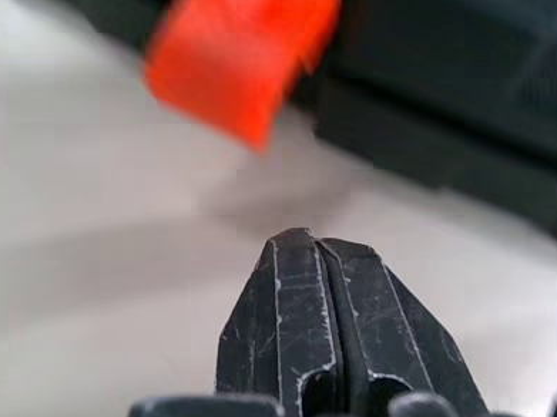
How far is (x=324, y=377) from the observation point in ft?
0.199

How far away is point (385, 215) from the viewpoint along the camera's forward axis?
0.485 feet

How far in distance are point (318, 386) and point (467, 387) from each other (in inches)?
0.65

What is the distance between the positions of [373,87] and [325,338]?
8.1 cm

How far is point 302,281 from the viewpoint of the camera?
0.073 metres

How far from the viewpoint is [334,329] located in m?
0.066

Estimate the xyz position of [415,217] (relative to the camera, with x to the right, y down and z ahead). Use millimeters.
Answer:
(36, 2, 149)

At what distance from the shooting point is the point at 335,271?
0.077 m

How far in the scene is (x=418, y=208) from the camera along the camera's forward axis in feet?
0.494

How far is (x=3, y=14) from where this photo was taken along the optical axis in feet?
0.556

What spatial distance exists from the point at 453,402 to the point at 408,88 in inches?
3.30

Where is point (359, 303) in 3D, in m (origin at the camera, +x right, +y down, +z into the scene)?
(0.010, 0.012, 0.070)

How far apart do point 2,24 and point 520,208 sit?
156mm

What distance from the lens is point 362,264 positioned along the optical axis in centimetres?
7.9

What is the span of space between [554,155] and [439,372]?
0.082 metres

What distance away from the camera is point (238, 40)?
0.110 metres

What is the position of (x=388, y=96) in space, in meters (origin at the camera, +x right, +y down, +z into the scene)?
(0.025, -0.026, 0.131)
